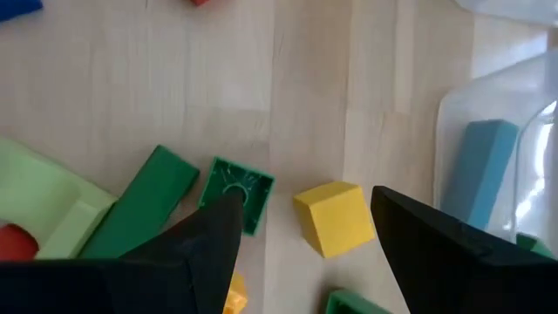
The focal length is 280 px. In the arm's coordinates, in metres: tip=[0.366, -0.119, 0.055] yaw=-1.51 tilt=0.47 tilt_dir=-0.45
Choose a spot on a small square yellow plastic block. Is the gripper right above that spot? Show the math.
Small square yellow plastic block: pixel (330, 206)
Where the gripper would land: (274, 194)
Error right in the picture ≈ 0.023 m
Error up in the picture ≈ -0.004 m
Picture right, in the arm's axes = (cos(yaw), sin(yaw)) = (cos(-1.51), sin(-1.51)) = (0.061, -0.998)
Picture up, in the arm's axes = (-sin(yaw), cos(yaw)) = (0.998, 0.061)
Move = error right · picture right + error up · picture up = 0.023 · (0.061, -0.998) + (-0.004) · (0.998, 0.061) = (-0.003, -0.023) m
Target = tip + move = (0.366, -0.119) + (-0.003, -0.023) = (0.363, -0.142) m
Distance to move = √((-0.003)² + (-0.023)²) = 0.023 m
Lined up (within 0.02 m)? 0.023 ≥ 0.02, so no
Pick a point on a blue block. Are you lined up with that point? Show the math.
Blue block: pixel (491, 134)
Where the gripper would land: (274, 194)
Error right in the picture ≈ 0.130 m
Error up in the picture ≈ 0.035 m
Picture right, in the arm's axes = (cos(yaw), sin(yaw)) = (cos(-1.51), sin(-1.51)) = (0.061, -0.998)
Picture up, in the arm's axes = (-sin(yaw), cos(yaw)) = (0.998, 0.061)
Move = error right · picture right + error up · picture up = 0.130 · (0.061, -0.998) + 0.035 · (0.998, 0.061) = (0.043, -0.128) m
Target = tip + move = (0.366, -0.119) + (0.043, -0.128) = (0.409, -0.247) m
Distance to move = √(0.043² + (-0.128)²) = 0.135 m
Lined up (within 0.02 m)? 0.135 ≥ 0.02, so no
